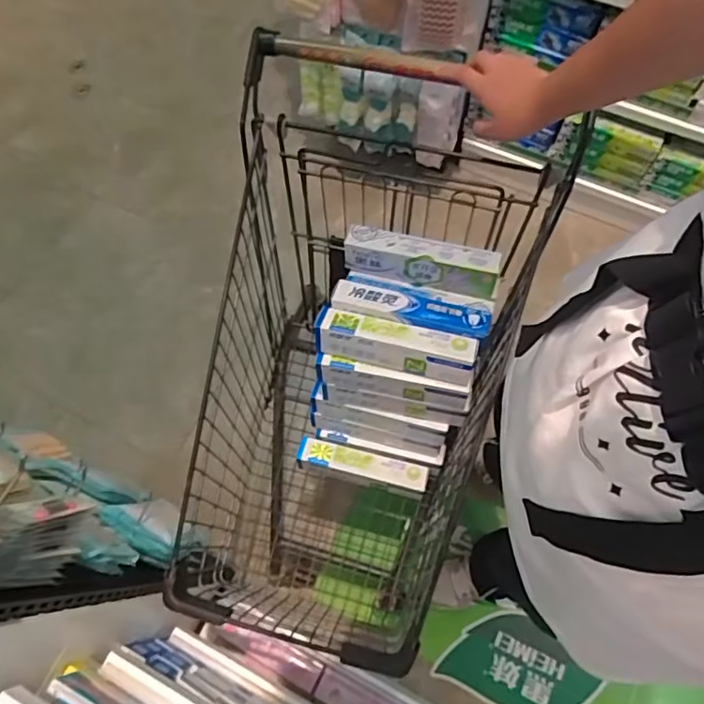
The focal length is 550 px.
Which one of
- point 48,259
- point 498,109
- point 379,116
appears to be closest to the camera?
point 498,109

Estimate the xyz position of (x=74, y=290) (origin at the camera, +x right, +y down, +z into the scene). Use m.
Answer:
(-0.779, -0.173, 1.546)

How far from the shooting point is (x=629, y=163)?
1385 mm

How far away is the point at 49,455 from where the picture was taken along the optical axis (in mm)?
982

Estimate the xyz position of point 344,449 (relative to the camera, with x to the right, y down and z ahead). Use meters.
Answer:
(-0.014, 0.169, 0.959)

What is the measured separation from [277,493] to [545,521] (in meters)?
0.628

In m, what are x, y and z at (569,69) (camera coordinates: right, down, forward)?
(0.224, -0.291, 0.568)

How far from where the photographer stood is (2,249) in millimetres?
1636

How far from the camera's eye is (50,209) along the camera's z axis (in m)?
1.673

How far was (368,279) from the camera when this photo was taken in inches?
32.94

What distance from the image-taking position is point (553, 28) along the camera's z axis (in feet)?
4.034

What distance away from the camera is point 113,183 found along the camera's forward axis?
166.4cm

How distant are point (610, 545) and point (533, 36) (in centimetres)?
126.7

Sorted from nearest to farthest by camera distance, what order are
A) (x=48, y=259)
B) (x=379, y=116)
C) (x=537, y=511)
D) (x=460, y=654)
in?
(x=537, y=511)
(x=460, y=654)
(x=379, y=116)
(x=48, y=259)

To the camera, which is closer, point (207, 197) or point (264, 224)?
point (264, 224)

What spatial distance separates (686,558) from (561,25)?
4.143 ft

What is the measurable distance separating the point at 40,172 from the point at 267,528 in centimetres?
136.4

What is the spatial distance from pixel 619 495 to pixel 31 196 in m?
1.819

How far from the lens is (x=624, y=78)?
0.524 meters

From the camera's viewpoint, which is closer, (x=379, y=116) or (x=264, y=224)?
(x=264, y=224)

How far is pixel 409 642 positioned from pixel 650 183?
1291 millimetres

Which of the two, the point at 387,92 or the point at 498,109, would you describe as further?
the point at 387,92

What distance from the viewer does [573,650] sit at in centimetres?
58.7
